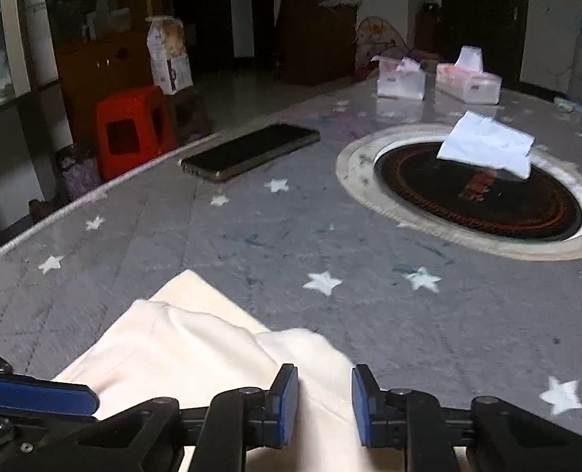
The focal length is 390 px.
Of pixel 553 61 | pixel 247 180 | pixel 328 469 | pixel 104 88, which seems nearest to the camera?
pixel 328 469

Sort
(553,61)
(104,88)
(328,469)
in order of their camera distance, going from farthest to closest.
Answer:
(553,61) → (104,88) → (328,469)

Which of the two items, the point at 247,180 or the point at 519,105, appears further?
the point at 519,105

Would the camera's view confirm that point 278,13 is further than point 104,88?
Yes

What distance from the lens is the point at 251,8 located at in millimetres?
4200

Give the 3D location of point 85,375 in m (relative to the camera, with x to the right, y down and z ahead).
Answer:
(-0.108, 0.069, 0.174)

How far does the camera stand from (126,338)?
19.0cm

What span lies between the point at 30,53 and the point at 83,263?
1525 millimetres

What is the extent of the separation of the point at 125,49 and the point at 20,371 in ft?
7.091

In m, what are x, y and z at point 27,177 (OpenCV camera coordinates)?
(-1.307, -0.322, 1.615)

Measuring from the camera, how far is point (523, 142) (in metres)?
0.468

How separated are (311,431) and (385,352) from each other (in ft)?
0.267

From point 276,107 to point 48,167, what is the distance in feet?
6.183

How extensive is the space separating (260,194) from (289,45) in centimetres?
371.7

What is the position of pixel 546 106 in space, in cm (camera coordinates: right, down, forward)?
(55.0, -30.4, 69.8)

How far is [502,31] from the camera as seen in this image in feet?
11.723

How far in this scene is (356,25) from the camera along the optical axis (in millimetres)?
3708

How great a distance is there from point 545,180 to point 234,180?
1.155 feet

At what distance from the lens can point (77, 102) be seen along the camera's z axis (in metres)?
1.725

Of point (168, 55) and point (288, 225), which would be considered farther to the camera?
point (168, 55)

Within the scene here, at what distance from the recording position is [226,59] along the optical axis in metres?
4.592

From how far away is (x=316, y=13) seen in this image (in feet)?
10.998

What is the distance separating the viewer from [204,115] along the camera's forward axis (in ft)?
7.834
